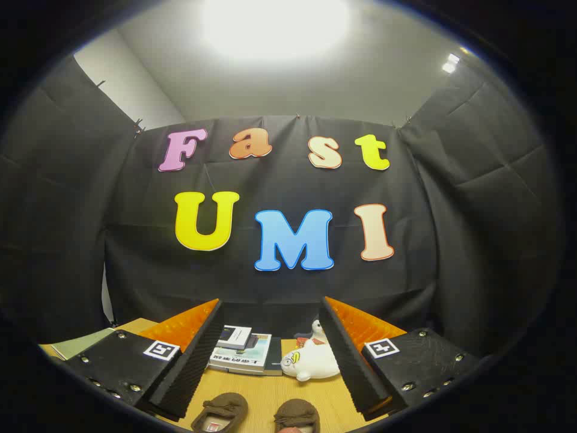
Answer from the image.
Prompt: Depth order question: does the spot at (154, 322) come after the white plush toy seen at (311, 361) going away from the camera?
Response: yes

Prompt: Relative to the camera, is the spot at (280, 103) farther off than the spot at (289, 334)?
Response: yes

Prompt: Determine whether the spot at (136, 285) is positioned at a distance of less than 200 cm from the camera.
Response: yes

